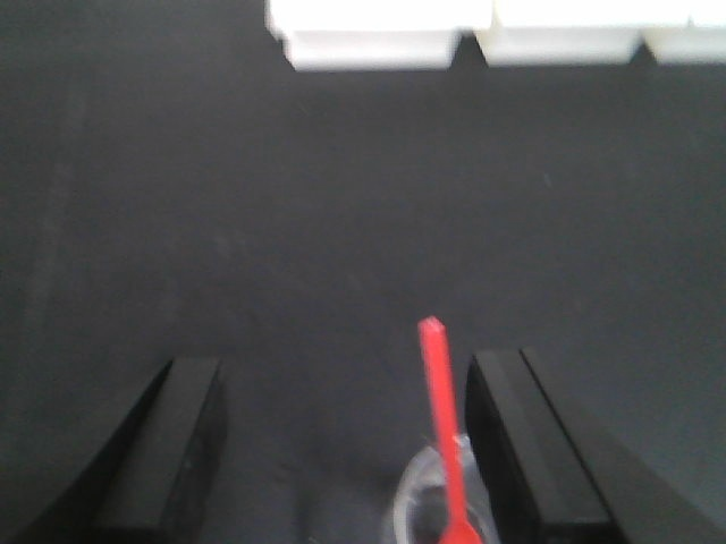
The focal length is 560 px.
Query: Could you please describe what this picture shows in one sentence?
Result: A black gripper is over a dark surface, with a thin red stick and a clear, round-rimmed container between its fingers and a row of white containers along the far edge.
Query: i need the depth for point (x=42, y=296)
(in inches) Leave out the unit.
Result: 12.5
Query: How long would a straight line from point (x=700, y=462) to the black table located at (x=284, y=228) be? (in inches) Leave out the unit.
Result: 10.3
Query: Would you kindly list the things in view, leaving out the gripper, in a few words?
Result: Red stick, clear container, white containers, dark surface
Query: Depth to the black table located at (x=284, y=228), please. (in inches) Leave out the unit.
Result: 14.0
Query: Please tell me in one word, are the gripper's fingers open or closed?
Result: Open
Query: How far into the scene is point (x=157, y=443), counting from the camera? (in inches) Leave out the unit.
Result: 3.4
